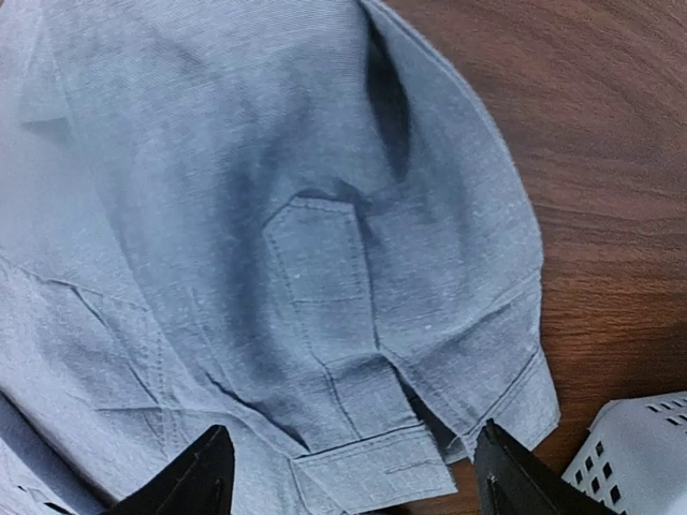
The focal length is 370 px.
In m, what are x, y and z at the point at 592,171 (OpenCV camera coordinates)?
(0.087, -0.030, 0.107)

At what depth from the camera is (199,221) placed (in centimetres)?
10.1

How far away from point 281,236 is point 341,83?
49mm

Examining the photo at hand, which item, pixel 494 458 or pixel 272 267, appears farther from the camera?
pixel 272 267

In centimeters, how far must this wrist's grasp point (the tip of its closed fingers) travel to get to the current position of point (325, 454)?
5.0

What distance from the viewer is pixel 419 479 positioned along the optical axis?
133 mm

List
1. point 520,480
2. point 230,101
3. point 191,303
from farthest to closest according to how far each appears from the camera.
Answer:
point 191,303, point 230,101, point 520,480

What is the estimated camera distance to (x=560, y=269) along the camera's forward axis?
120 mm

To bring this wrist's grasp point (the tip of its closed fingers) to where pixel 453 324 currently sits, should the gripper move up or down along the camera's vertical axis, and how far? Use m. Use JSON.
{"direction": "up", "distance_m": 0.031}

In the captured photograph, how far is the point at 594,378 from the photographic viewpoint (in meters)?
0.137

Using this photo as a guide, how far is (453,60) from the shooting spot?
9.8 centimetres

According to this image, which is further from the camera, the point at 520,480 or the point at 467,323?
the point at 467,323

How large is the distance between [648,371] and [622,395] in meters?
0.019

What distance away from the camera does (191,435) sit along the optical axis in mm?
133

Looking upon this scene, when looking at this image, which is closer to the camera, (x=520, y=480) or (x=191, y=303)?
(x=520, y=480)

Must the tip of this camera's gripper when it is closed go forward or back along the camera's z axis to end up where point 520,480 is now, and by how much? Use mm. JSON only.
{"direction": "back", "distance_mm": 28}

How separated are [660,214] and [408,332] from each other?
0.383 ft

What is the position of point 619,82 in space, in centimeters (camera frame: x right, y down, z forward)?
(9.8, -6.3, 9.6)

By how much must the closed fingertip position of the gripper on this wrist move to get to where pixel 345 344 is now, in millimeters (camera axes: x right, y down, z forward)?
(-3, -24, 28)

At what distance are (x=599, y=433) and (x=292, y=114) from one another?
0.192m

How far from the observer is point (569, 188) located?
4.32 inches

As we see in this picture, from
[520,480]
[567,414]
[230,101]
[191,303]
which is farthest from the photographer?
[567,414]

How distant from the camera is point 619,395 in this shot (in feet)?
0.465

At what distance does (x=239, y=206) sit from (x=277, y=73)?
0.040 m

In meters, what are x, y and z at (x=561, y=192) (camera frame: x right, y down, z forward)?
(0.074, -0.022, 0.110)

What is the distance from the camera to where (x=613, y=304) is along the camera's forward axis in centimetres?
12.4
